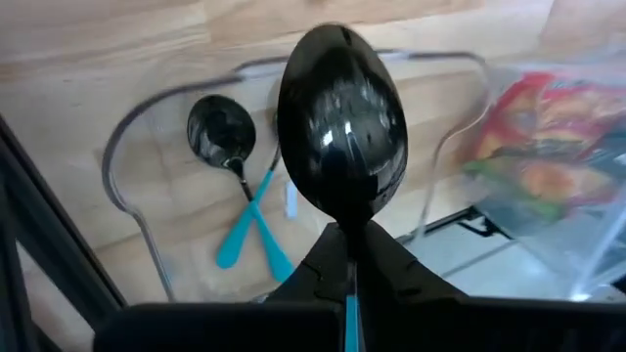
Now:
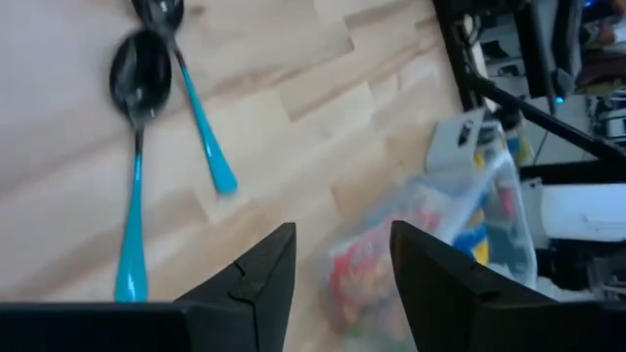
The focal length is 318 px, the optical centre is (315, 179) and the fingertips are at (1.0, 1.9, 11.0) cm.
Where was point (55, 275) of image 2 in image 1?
out of view
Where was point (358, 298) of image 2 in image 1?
[525, 129]
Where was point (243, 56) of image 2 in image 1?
out of view
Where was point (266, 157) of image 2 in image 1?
out of view
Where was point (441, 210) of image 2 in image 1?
out of view
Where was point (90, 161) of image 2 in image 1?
out of view
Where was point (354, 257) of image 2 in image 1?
[555, 80]
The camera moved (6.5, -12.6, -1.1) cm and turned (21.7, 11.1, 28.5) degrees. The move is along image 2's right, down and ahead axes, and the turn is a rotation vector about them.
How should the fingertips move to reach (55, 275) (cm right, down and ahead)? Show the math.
In image 1: out of view, so can't triangulate
Depth by eye: about 20.2 cm
Right of the camera: about -16.8 cm
Down from the camera: about 6.2 cm
Offset = (right, down, depth) - fingertips = (-16.8, 6.2, 20.2) - (1.0, 1.9, 11.0) = (-17.8, 4.3, 9.2) cm
Would the fingertips close on that exact spot? no
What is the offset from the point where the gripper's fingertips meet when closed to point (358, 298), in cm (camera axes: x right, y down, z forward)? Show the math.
In image 1: (525, 129)
Lens distortion: small
With the camera's turn undone = (525, 129) rotated by (-21.7, -11.1, -28.5) degrees = (427, 176)
Parallax in y = 176 - 298 = -122 px
Pixels from centre = 176 - 179 = -3 px
Depth = (focal length * move down - pixels from centre * move ahead) / parallax = (318 * (-12.6) - (-3) * (-1.1)) / (-122) = (-4006.8 - 3.3) / (-122) = -4010.1 / (-122) = 32.9 cm
Right of the camera = (x - centre x) * depth / focal length = (358 - 315) * 32.9 / 318 = 4.4 cm
Down from the camera = (y - centre y) * depth / focal length = (298 - 179) * 32.9 / 318 = 12.3 cm
Offset = (right, down, depth) - fingertips = (4.4, 12.3, 32.9) - (1.0, 1.9, 11.0) = (3.4, 10.4, 21.9) cm
Would the fingertips close on that exact spot? no
